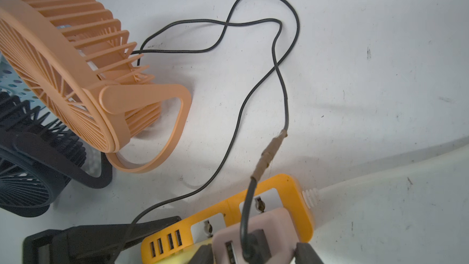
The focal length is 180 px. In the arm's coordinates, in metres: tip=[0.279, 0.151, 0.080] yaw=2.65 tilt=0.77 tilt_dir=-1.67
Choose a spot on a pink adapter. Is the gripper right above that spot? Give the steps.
Pink adapter: pixel (277, 254)
Where the gripper would land: (248, 250)
Offset right in the image ≈ 0.016 m
Offset up in the image ≈ 0.002 m
Image right, in the arm's axes = (cos(yaw), sin(yaw)) = (cos(2.65), sin(2.65)) = (-0.882, 0.472)
Image up, in the arm's axes = (-sin(yaw), cos(yaw)) = (-0.472, -0.882)
Move = offset right × image right + offset up × image up = 0.016 × (-0.882, 0.472) + 0.002 × (-0.472, -0.882) = (-0.015, 0.006) m
New position = tip + move = (0.279, 0.151) + (-0.015, 0.006) = (0.264, 0.157) m
Length of the move = √((-0.015)² + 0.006²) = 0.016 m
Lined up (within 0.02 m)? 0.016 < 0.02, so yes
